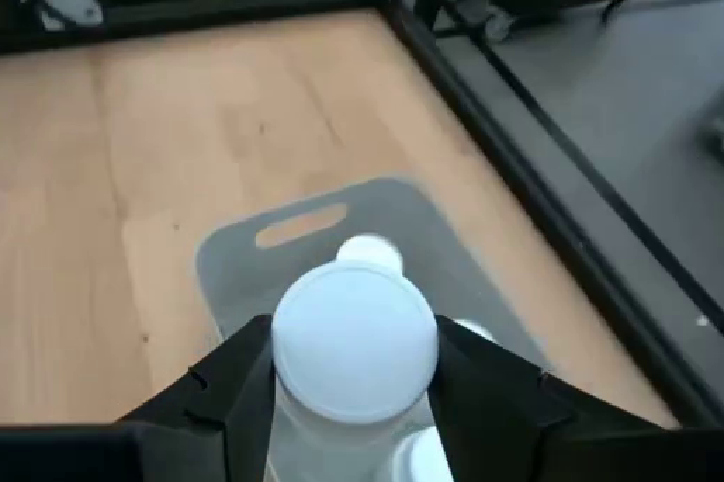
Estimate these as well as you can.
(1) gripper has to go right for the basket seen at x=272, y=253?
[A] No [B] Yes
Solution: [A] No
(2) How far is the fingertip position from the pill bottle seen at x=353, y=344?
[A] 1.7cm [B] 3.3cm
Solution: [A] 1.7cm
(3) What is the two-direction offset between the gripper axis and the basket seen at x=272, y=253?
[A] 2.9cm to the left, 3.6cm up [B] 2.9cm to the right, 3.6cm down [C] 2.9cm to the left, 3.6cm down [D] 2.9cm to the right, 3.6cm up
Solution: [C] 2.9cm to the left, 3.6cm down
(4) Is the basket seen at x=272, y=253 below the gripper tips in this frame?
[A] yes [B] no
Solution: [B] no
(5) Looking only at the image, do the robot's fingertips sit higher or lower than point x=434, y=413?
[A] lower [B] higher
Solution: [B] higher
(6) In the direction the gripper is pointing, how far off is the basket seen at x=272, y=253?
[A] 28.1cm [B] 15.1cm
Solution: [B] 15.1cm
